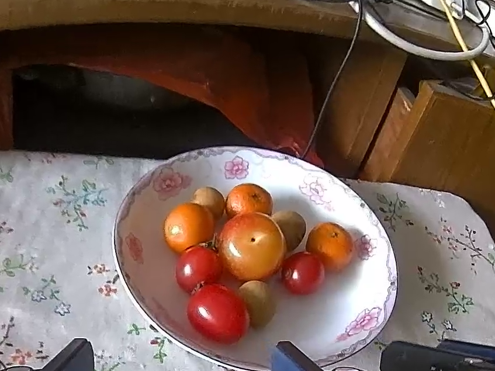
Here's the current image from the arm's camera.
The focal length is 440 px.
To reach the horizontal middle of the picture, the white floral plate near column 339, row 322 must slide left.
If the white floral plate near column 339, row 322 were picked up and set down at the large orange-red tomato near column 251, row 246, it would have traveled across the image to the left.
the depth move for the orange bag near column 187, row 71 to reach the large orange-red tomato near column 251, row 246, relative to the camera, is closer
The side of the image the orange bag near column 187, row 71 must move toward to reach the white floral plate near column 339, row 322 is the right.
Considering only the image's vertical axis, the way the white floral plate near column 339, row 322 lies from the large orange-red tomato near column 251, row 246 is down.
